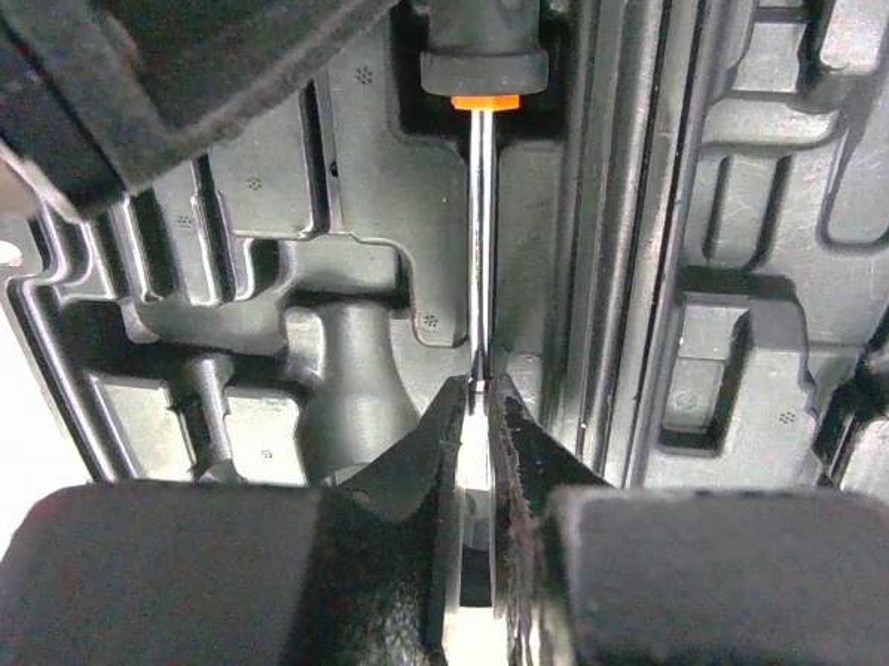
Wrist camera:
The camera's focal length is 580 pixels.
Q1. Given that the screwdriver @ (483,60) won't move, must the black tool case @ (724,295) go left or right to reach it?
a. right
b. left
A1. b

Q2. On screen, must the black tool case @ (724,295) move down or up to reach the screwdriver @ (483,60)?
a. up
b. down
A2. a

